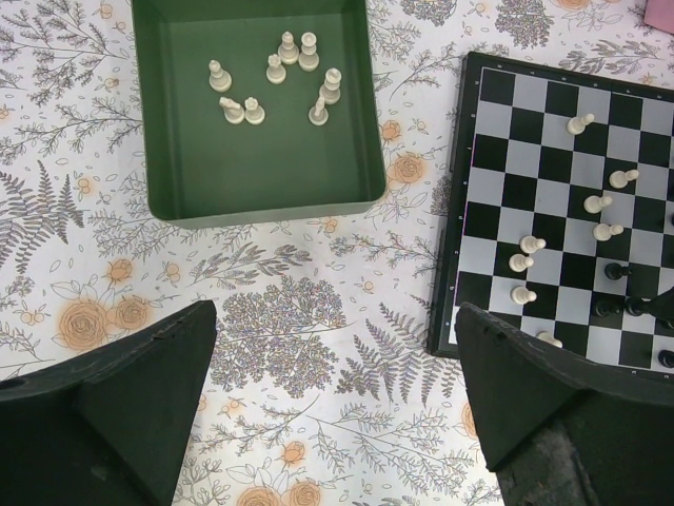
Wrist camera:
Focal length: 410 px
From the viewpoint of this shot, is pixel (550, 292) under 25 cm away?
no
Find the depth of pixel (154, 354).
about 10.0 cm
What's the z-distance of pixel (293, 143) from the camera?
about 37.7 cm
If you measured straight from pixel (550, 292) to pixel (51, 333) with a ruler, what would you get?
about 44.3 cm
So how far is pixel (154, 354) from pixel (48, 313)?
about 32.7 cm
